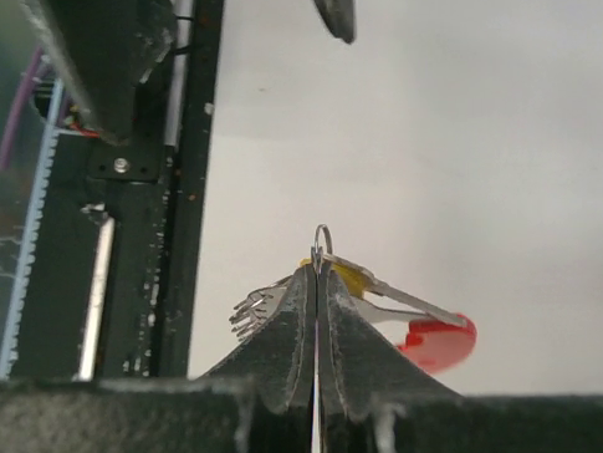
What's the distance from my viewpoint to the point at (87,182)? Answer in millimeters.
533 mm from the camera.
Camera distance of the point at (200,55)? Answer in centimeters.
The depth is 59.4 cm.
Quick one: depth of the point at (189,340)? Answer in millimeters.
Depth: 506 mm.
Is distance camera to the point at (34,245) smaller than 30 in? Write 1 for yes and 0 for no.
1
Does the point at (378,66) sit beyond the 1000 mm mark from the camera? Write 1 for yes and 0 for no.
0
